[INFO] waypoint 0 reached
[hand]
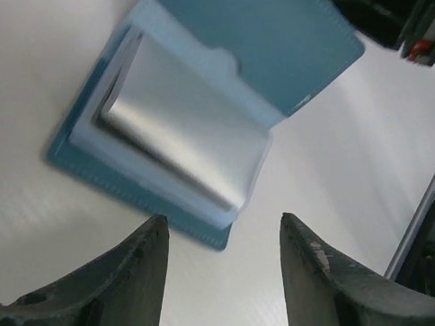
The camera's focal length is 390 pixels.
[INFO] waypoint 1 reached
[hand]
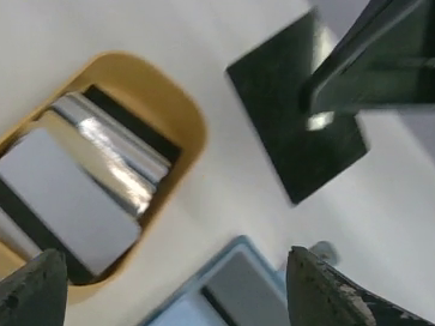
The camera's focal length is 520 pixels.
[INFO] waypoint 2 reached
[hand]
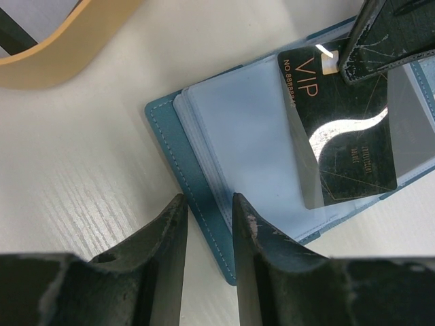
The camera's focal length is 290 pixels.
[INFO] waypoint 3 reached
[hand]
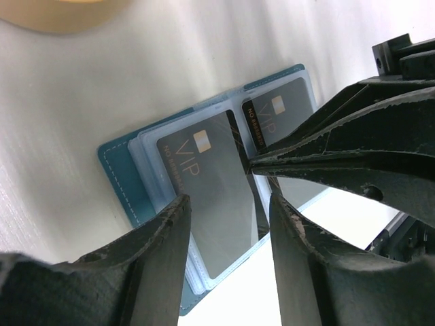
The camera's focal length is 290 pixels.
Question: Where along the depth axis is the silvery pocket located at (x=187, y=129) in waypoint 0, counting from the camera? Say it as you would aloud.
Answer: twenty centimetres

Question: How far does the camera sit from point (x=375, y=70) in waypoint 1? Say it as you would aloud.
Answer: twenty-seven centimetres

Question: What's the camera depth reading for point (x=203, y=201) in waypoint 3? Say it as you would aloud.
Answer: seventeen centimetres

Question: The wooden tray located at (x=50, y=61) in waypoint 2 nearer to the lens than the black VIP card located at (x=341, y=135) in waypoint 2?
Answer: yes

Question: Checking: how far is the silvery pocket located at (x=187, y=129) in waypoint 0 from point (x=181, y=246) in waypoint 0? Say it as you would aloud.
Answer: six centimetres

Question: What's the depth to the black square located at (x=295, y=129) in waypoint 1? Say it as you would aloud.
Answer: twenty-six centimetres

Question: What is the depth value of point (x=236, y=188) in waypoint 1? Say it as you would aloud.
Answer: forty-three centimetres

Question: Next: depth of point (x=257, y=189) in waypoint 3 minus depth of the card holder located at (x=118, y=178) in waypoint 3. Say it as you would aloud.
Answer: four centimetres

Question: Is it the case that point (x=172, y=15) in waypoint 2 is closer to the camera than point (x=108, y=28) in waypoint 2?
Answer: no

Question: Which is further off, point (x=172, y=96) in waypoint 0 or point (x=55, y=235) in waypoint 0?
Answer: point (x=172, y=96) in waypoint 0

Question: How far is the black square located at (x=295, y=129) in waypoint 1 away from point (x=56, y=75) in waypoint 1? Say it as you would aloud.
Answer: twenty-one centimetres

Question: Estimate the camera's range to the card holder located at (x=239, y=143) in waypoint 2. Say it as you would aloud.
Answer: fifteen centimetres

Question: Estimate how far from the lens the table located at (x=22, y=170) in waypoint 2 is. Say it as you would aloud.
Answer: fourteen centimetres

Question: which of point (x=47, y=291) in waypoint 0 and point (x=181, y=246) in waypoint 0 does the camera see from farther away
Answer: point (x=181, y=246) in waypoint 0

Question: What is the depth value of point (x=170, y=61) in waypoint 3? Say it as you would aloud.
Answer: sixteen centimetres

